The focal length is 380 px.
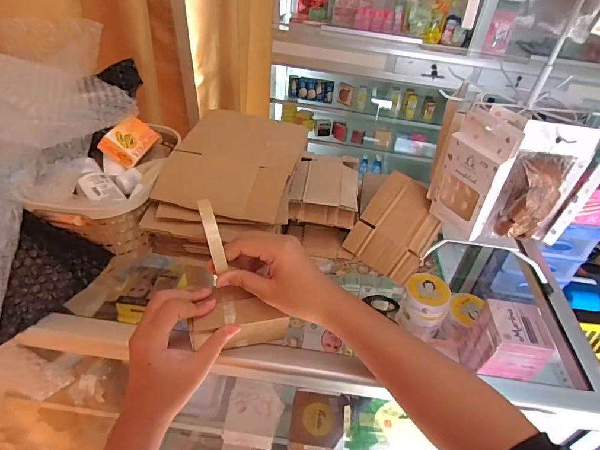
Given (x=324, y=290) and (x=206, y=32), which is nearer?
(x=324, y=290)

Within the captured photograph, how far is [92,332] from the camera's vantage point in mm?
513

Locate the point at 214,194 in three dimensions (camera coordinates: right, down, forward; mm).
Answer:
(-107, -38, 484)

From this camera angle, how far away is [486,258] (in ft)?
2.427

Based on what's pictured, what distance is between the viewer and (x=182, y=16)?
858 mm

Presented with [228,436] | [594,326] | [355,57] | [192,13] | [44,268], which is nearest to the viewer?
[44,268]

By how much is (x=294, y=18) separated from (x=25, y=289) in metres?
1.795

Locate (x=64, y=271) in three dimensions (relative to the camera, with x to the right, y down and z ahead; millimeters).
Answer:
(-278, 55, 456)

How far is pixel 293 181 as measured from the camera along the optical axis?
0.539 metres

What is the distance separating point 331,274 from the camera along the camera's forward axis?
710mm

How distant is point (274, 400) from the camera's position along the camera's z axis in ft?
1.875

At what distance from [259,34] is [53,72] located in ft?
3.331

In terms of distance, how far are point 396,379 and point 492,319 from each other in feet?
0.863

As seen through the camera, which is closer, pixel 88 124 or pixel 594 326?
pixel 88 124

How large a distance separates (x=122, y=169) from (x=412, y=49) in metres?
1.556

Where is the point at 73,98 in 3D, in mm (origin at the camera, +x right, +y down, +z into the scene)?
(-278, -156, 473)

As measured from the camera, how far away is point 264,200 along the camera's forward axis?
465 millimetres

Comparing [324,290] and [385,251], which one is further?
[385,251]

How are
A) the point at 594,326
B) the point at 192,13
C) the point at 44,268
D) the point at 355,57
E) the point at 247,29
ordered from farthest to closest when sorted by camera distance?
the point at 355,57 > the point at 247,29 > the point at 192,13 > the point at 594,326 > the point at 44,268

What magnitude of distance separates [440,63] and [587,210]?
1263 mm

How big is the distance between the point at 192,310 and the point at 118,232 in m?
0.173

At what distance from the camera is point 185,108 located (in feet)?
3.308

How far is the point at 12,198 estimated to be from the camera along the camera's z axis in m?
0.427
